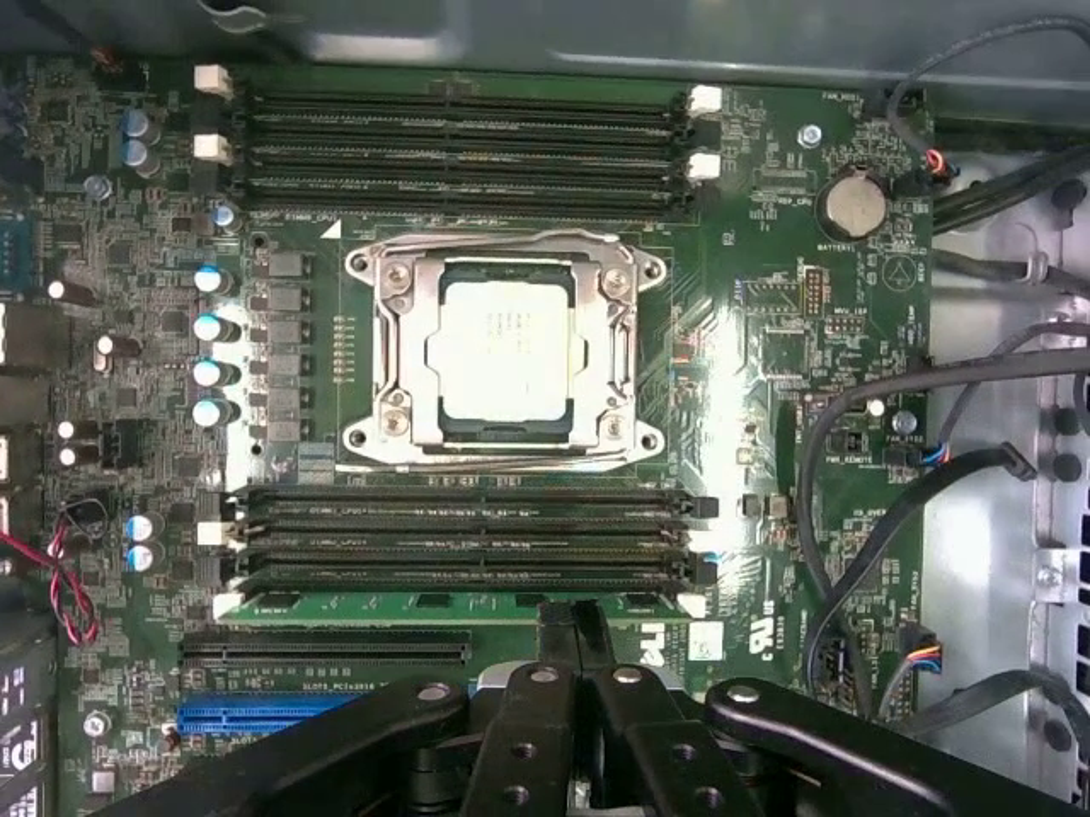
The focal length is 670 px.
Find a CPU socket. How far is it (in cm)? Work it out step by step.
Pixel: (504, 332)
Edge pixels: (373, 346), (634, 351)
Size in pixels = √((634 − 373)² + (351 − 346)²) = 261 px
Actual size ≈ 8.3 cm
Depth = focal length × actual size / size in pixels = 670 × 8.3 / 261 = 21.3 cm
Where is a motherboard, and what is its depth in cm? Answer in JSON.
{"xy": [387, 361], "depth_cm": 21.3}
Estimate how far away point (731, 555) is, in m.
0.22
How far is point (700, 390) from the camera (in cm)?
22.1
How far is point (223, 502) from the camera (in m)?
0.20
